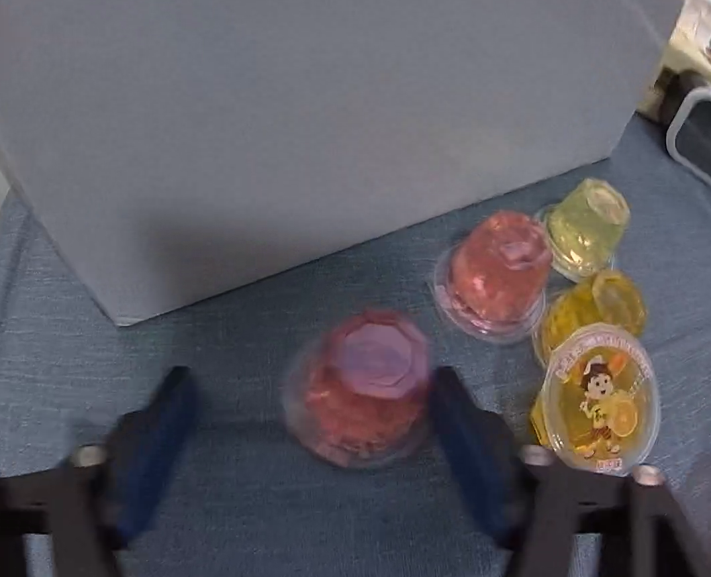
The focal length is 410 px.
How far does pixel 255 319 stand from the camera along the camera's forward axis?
140 millimetres

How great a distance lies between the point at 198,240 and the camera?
11.4cm

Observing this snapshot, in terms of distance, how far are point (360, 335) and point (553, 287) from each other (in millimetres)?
100

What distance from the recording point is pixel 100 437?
10.9 centimetres

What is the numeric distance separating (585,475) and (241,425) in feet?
0.32

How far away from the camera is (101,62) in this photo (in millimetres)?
58

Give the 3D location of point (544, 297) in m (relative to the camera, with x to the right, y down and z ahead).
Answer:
(0.078, 0.005, 0.157)

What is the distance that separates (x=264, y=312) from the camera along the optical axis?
14.2cm

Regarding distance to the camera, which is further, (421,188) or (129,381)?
(421,188)

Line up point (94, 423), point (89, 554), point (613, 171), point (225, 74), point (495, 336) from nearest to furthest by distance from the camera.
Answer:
1. point (89, 554)
2. point (225, 74)
3. point (94, 423)
4. point (495, 336)
5. point (613, 171)

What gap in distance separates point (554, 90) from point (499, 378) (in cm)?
11.2

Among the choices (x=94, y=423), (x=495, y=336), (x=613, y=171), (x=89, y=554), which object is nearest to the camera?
(x=89, y=554)

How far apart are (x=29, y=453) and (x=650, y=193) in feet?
1.11

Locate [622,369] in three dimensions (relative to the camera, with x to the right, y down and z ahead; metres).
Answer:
(0.083, 0.026, 0.107)

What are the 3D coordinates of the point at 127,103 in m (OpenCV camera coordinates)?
(-0.046, -0.038, 0.069)

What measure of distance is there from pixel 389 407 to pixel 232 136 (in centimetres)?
7.8

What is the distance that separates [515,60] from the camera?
0.11 meters

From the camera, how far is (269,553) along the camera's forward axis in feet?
0.33

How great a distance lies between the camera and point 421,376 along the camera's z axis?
10.8cm

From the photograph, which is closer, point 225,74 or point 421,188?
point 225,74

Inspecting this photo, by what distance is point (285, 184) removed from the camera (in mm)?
113

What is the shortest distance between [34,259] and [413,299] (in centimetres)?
16.0
